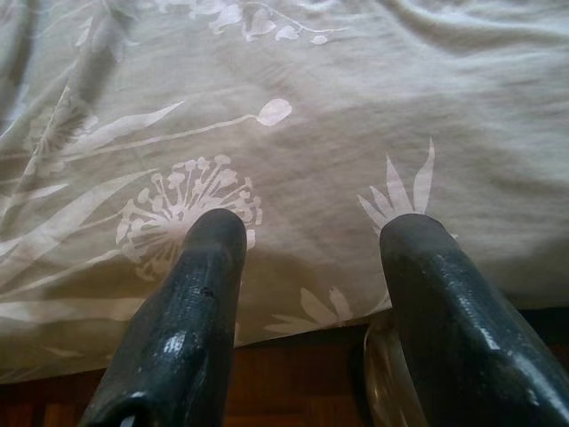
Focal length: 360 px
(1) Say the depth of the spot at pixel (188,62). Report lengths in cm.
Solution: 24.7 cm
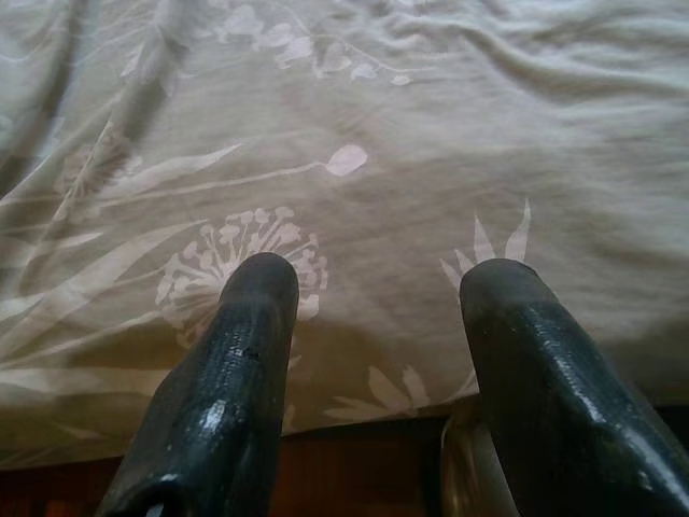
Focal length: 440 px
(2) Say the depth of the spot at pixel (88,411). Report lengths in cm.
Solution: 23.6 cm
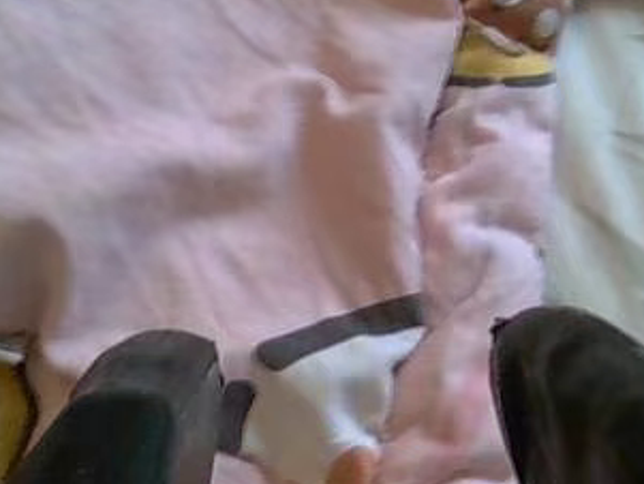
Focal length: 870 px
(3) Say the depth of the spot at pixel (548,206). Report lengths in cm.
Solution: 29.3 cm
